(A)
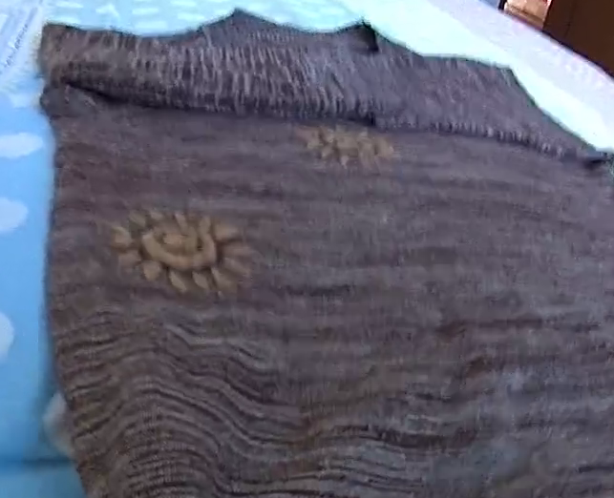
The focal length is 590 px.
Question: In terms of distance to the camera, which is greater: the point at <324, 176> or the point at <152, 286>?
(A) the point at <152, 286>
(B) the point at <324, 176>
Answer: B

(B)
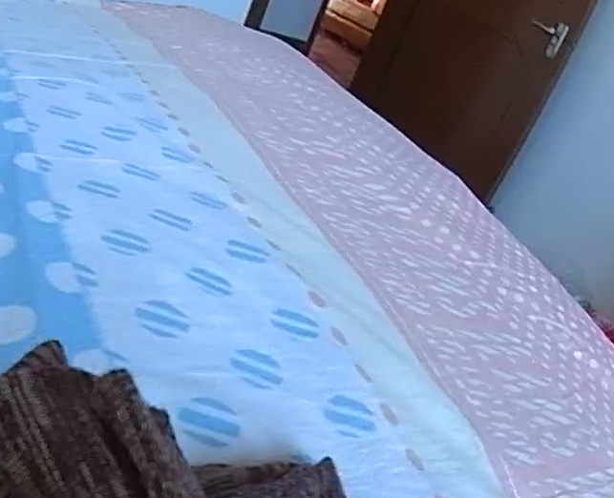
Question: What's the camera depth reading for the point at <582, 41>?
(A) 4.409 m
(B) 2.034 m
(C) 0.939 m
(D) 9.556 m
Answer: B

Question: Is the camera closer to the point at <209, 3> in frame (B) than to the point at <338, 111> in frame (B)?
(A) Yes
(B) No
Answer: B

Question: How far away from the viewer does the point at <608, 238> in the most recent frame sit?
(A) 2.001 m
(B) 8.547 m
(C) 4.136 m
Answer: A

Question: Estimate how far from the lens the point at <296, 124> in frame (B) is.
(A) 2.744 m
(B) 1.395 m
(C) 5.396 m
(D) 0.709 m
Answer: D

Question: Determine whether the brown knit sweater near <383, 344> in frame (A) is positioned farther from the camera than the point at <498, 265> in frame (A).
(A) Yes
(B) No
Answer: B

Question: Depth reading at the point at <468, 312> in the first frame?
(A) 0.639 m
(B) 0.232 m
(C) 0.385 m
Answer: B

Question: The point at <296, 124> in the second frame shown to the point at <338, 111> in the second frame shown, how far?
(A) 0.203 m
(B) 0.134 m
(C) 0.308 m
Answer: B

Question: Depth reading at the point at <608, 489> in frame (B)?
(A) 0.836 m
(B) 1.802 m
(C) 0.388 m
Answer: C

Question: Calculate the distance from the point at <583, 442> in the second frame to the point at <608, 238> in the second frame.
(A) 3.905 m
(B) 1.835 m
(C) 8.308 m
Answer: B

